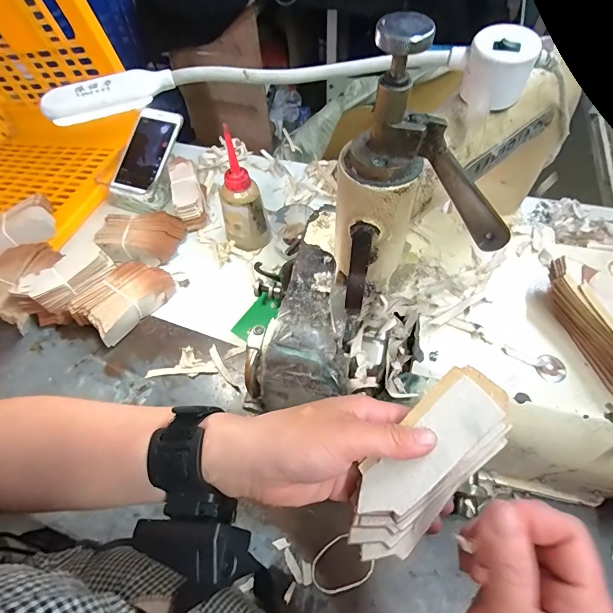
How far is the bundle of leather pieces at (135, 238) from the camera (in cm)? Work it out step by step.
Edges: (94, 237), (185, 237)
True size ≈ 13.6 cm
Size in the image = 185 − 94 = 91 px
Focal length ≈ 370 px
Depth = focal length × true size ÷ size in the image = 370 × 13.6 ÷ 91 = 55.3 cm
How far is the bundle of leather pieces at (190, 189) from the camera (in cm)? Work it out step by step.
Edges: (176, 157), (197, 230)
True size ≈ 11.8 cm
Size in the image = √((197 − 176)² + (230 − 157)²) = 76 px
Depth = focal length × true size ÷ size in the image = 370 × 11.8 ÷ 76 = 57.4 cm
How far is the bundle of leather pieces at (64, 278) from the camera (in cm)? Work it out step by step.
Edges: (36, 302), (95, 244)
True size ≈ 10.7 cm
Size in the image = √((95 − 36)² + (302 − 244)²) = 83 px
Depth = focal length × true size ÷ size in the image = 370 × 10.7 ÷ 83 = 47.7 cm
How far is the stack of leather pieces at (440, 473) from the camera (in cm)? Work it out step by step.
Edges: (495, 383), (353, 544)
True size ≈ 13.0 cm
Size in the image = √((495 − 353)² + (544 − 383)²) = 215 px
Depth = focal length × true size ÷ size in the image = 370 × 13.0 ÷ 215 = 22.4 cm
